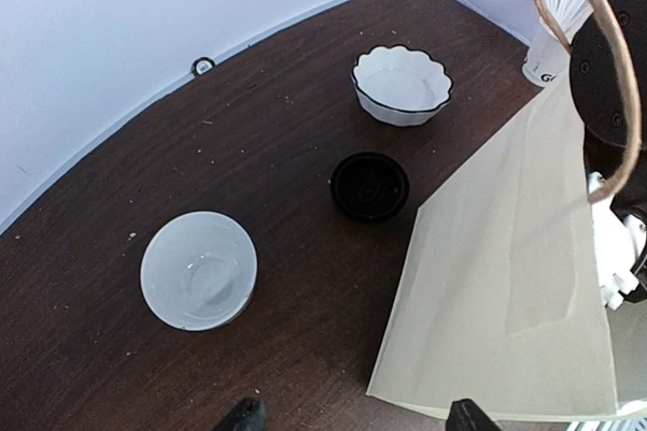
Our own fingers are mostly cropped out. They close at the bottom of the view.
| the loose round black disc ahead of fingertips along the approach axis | 0.344m |
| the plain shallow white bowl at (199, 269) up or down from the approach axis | down |
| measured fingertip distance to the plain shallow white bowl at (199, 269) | 0.307m |
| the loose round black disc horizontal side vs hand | right |
